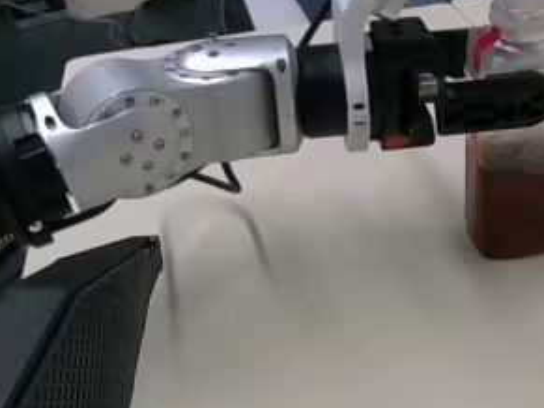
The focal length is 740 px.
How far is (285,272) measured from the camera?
0.440 m

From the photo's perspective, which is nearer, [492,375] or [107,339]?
[107,339]

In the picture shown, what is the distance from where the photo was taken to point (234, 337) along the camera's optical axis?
15.99 inches

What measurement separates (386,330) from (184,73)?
0.552ft

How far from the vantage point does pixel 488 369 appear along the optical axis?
1.187 ft

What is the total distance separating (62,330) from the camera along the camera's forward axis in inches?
2.88

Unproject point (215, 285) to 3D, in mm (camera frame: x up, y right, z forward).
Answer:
(-48, -32, 441)

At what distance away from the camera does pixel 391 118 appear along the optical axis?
36.3 cm

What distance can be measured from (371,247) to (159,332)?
13.1 centimetres

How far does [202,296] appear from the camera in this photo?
43.5 centimetres

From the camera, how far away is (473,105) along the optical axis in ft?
1.131

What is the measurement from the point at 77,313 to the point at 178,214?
16.63 inches

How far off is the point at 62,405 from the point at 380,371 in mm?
316

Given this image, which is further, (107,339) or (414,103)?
(414,103)

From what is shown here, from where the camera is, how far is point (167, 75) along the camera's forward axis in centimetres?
34.5

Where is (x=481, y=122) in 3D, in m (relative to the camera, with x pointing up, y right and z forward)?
(0.039, 0.101, 0.352)

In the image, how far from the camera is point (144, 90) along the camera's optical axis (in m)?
0.332

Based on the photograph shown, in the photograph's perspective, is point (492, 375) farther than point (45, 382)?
Yes

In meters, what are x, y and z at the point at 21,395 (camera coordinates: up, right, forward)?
(-0.017, -0.022, 0.066)

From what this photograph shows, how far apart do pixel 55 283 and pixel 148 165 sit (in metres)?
0.275

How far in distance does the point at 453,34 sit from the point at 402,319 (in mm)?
152
